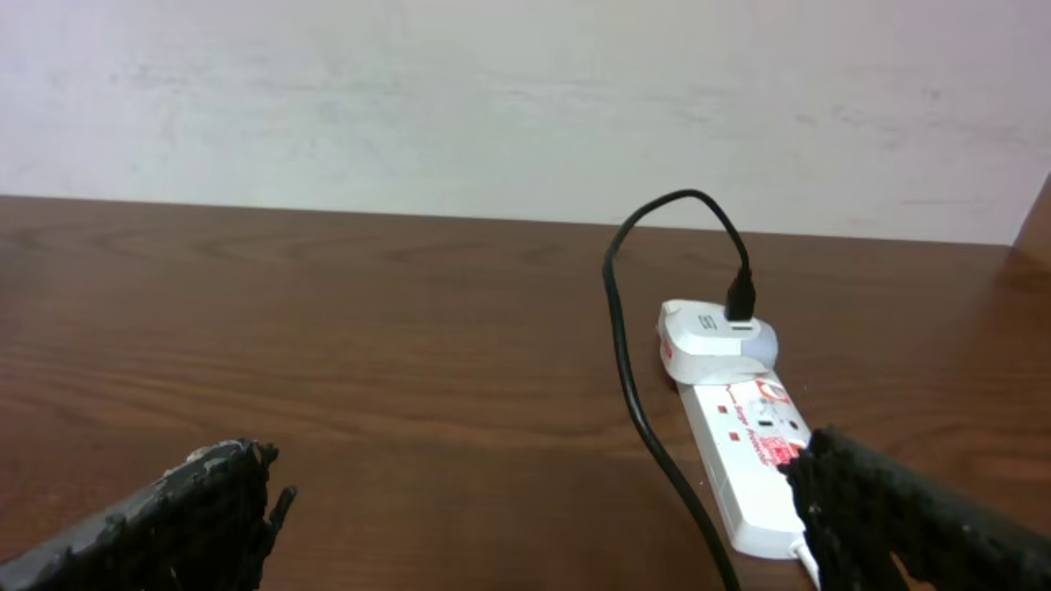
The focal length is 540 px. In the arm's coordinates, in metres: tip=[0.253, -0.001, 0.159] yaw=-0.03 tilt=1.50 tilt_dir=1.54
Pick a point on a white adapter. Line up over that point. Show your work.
White adapter: pixel (715, 335)
Where the gripper would land: below the picture
Gap right in the picture ≈ 0.122 m
Gap up in the picture ≈ 0.217 m
Picture right, in the arm's axes = (cos(yaw), sin(yaw)) = (cos(-0.03), sin(-0.03)) = (1.000, -0.030)
Picture up, in the arm's axes = (-sin(yaw), cos(yaw)) = (0.030, 1.000)
Move = gap right × picture right + gap up × picture up = 0.122 × (1.000, -0.030) + 0.217 × (0.030, 1.000) = (0.129, 0.213) m
Goal = tip + move = (0.253, -0.001) + (0.129, 0.213) = (0.382, 0.212) m
Distance to move = √(0.129² + 0.213²) = 0.249 m
Lined up already (within 0.02 m)? 0.249 ≥ 0.02, so no
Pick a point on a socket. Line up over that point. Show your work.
Socket: pixel (748, 444)
Where the gripper would land: below the picture
Gap right in the picture ≈ 0.128 m
Gap up in the picture ≈ 0.157 m
Picture right, in the arm's axes = (cos(yaw), sin(yaw)) = (cos(-0.03), sin(-0.03)) = (1.000, -0.030)
Picture up, in the arm's axes = (-sin(yaw), cos(yaw)) = (0.030, 1.000)
Move = gap right × picture right + gap up × picture up = 0.128 × (1.000, -0.030) + 0.157 × (0.030, 1.000) = (0.133, 0.153) m
Goal = tip + move = (0.253, -0.001) + (0.133, 0.153) = (0.386, 0.152) m
Distance to move = √(0.133² + 0.153²) = 0.203 m
Lined up already (within 0.02 m)? 0.203 ≥ 0.02, so no
